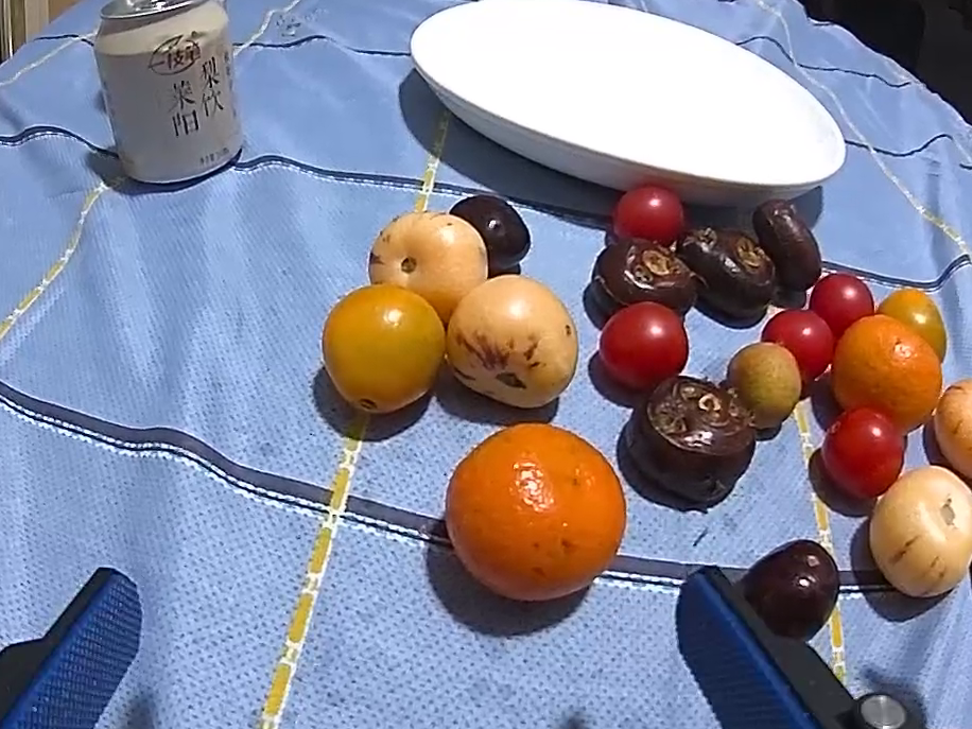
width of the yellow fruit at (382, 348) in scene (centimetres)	3.6
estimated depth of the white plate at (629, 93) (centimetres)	36.0
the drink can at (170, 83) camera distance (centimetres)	24.8
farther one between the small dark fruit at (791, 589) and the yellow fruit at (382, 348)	yellow fruit
